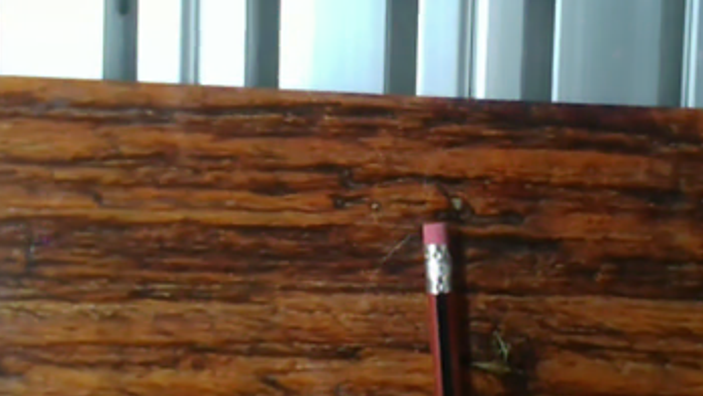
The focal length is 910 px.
What's the camera's distance to the spot at pixel (186, 33) in centimetres? Tell me briefly. 27.1 cm from the camera.
How far into the scene is the spot at pixel (542, 382), counting from the camera in centimetres? Tell me briefly. Somewhere near 25.9 cm.
Depth estimate for the spot at pixel (659, 83), please. I need it in centimetres. Tell me briefly. 25.7 cm.
Depth reading at the spot at pixel (427, 132) in centimetres? Tell me briefly. Close to 26.2 cm.
